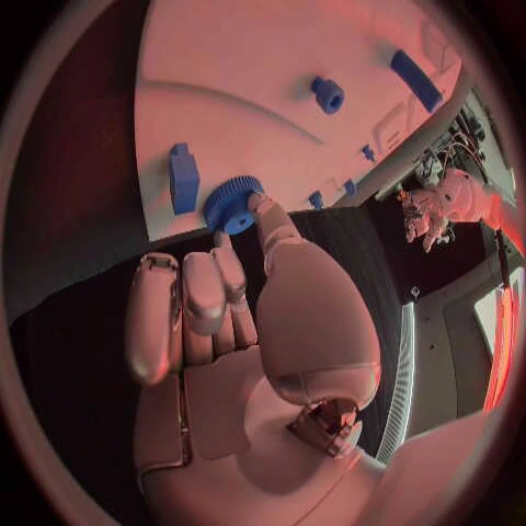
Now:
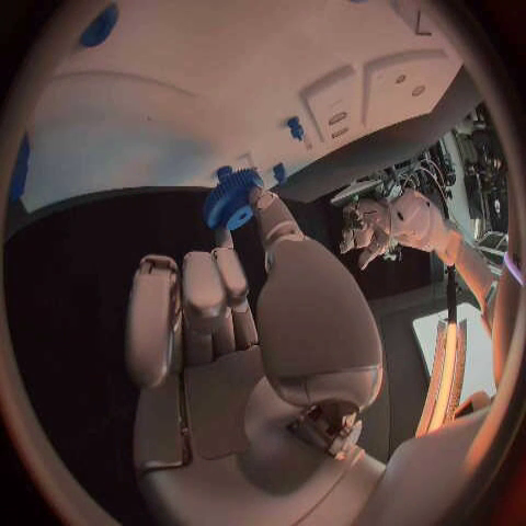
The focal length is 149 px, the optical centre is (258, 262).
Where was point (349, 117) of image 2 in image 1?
[399, 133]
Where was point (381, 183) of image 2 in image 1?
[420, 163]
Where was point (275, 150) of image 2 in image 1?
[350, 171]
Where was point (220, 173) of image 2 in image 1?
[315, 197]
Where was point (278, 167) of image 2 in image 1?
[348, 182]
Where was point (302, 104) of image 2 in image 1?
[373, 136]
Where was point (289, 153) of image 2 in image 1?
[359, 170]
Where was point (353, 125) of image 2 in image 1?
[401, 135]
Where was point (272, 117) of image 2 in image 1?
[354, 150]
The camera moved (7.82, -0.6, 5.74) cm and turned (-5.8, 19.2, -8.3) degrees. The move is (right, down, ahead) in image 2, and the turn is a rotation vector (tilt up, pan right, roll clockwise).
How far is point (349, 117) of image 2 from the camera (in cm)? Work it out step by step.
Match in image 1: (399, 133)
Lens distortion: too large to triangulate
Depth by eye: about 13.0 cm
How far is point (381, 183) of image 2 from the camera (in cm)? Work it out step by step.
Match in image 1: (420, 163)
Lens distortion: too large to triangulate
Depth by eye: about 111.3 cm
